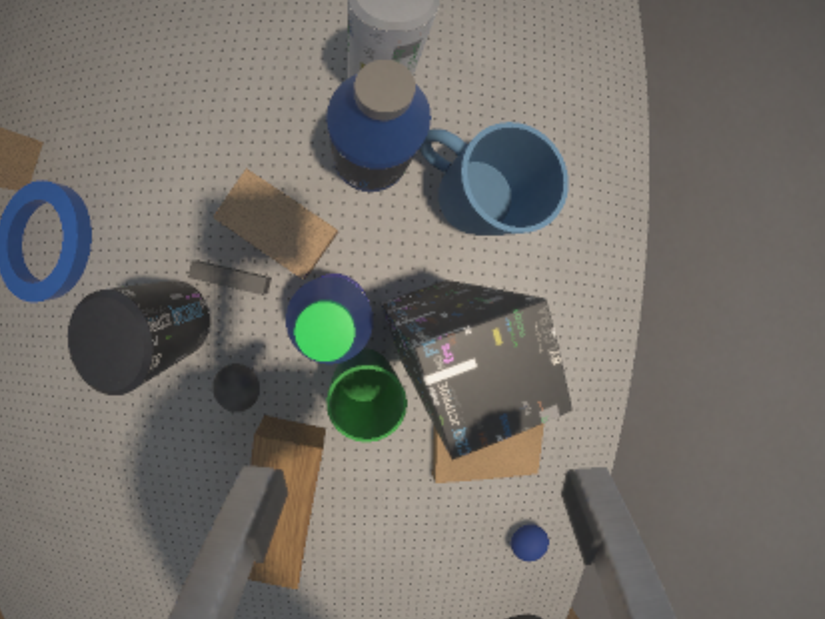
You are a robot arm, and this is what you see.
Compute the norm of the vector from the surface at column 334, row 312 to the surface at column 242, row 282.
14.2 centimetres
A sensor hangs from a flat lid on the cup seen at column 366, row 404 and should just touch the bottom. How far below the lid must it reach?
7.5 centimetres
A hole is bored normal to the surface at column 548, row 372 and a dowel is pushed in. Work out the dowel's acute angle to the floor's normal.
0°
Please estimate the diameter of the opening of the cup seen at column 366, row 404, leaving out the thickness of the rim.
5.0 centimetres
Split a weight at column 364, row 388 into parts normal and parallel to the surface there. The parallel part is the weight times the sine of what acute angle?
2°
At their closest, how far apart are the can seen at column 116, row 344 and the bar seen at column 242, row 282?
0.8 centimetres
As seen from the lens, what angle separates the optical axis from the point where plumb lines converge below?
10°
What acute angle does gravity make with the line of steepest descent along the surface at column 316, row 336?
90°
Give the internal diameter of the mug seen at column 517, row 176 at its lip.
6.7 centimetres
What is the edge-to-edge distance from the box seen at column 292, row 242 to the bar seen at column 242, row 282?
1.5 centimetres
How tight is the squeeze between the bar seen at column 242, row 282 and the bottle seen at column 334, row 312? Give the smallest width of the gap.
3.0 centimetres
